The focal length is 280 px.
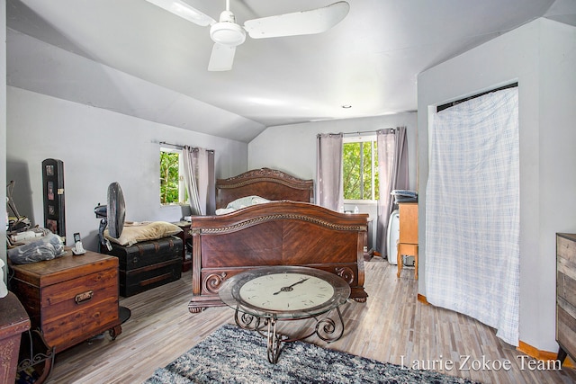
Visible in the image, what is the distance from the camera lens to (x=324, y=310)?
5.57 feet

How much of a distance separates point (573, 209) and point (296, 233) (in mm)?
2070

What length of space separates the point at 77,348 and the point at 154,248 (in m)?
1.31

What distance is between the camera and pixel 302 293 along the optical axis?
195 cm

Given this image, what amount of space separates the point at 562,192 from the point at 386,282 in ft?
6.76

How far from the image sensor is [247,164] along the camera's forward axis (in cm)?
610

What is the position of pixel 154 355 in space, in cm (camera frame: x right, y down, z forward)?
(-94, 116, 197)

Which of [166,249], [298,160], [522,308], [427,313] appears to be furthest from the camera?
[298,160]

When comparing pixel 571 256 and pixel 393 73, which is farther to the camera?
pixel 393 73

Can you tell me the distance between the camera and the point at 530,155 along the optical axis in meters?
2.00

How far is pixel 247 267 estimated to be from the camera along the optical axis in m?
2.68

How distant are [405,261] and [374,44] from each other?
327 cm

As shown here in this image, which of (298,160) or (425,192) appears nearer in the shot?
(425,192)

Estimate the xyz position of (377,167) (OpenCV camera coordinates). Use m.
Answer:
(1.62, -0.44, 5.04)

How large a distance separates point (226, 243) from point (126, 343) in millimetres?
1070

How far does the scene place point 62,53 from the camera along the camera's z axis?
251 centimetres

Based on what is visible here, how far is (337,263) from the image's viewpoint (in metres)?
2.80

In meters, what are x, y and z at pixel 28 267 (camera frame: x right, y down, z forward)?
(-1.72, 0.50, 1.85)

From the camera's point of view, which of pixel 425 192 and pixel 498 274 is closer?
pixel 498 274

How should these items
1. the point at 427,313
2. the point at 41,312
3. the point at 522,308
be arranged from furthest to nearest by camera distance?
the point at 427,313 → the point at 522,308 → the point at 41,312

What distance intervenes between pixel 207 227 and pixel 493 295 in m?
2.52

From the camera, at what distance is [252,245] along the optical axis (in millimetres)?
2701

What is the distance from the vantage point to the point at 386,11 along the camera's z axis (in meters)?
1.88
